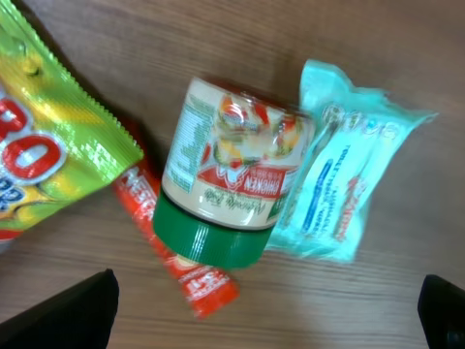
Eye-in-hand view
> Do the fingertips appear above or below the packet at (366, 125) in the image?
Below
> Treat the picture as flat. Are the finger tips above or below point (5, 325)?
Above
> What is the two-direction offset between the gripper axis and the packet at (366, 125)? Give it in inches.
Right by 2.2 inches and up by 0.8 inches
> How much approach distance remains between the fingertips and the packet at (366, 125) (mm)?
108 millimetres
